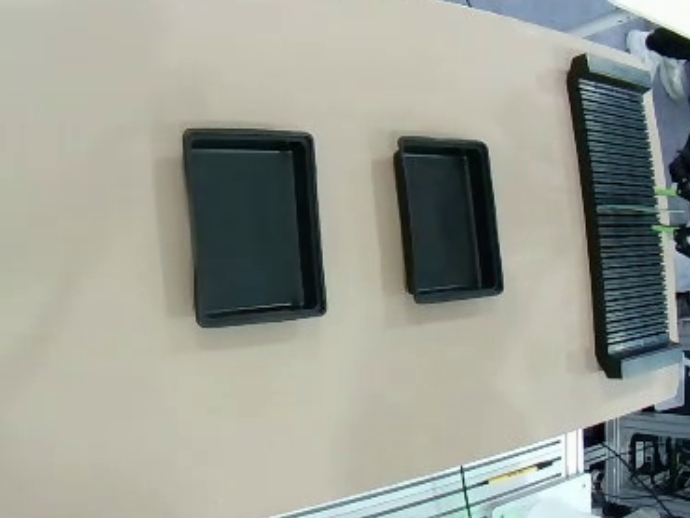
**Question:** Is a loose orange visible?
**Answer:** No.

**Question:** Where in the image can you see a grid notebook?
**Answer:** Not in the image.

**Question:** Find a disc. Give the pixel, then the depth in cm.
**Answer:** Not in view.

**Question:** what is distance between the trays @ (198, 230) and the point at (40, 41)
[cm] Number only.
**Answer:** 24.1

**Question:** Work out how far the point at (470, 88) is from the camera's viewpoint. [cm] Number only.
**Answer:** 85.5

